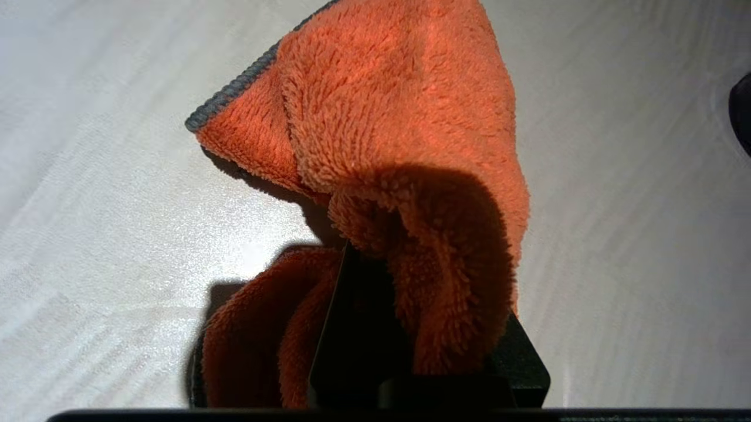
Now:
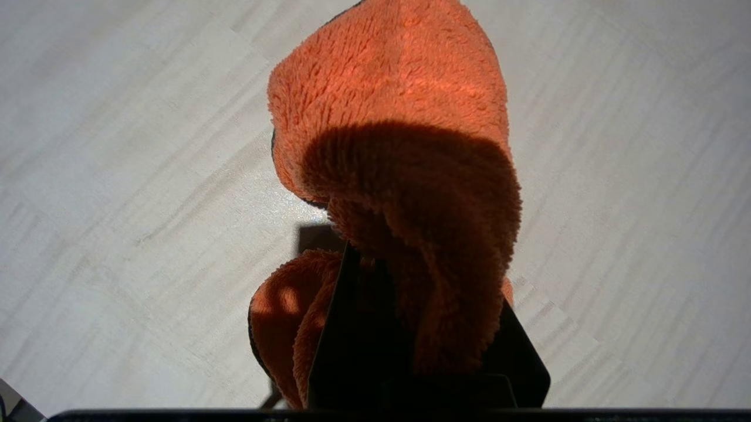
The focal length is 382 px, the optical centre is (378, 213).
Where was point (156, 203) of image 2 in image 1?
out of view
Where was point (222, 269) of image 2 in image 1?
out of view
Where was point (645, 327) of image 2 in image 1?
out of view
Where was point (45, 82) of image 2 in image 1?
out of view
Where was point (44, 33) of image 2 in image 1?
out of view
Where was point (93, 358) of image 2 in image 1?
out of view
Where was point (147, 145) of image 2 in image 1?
out of view
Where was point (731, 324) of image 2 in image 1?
out of view
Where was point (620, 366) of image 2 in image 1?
out of view
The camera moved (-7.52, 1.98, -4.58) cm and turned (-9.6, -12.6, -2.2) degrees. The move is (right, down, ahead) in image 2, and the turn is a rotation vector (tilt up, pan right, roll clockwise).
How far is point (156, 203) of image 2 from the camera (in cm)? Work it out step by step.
Match in image 1: out of view, so can't triangulate
Depth ≈ 19.1 cm
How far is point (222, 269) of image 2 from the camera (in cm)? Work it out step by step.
Match in image 1: out of view, so can't triangulate
Depth ≈ 18.9 cm
